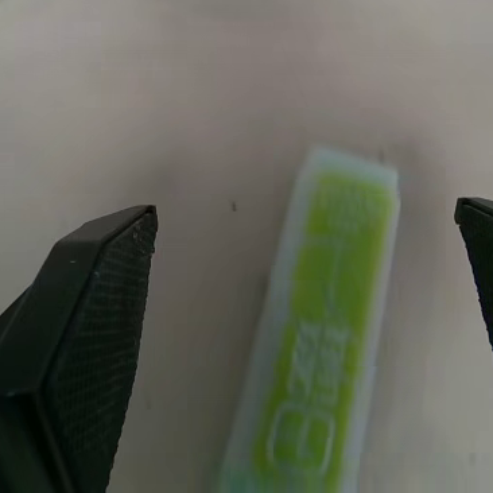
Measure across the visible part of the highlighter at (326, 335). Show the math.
True size ≈ 2.5 cm
Edge pixels: (261, 318), (377, 349)
Size in the image = sqrt((377 - 261)^2 + (349 - 318)^2) = 120 px
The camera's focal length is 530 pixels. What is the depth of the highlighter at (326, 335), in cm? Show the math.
Depth = focal length * true size / size in the image = 530 * 2.5 / 120 = 11.0 cm
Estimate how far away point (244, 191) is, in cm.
12.2
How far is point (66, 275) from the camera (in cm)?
6.9
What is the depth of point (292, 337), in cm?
10.7
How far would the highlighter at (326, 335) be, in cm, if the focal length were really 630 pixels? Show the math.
Depth = focal length * true size / size in the image = 630 * 2.5 / 120 = 13.1 cm
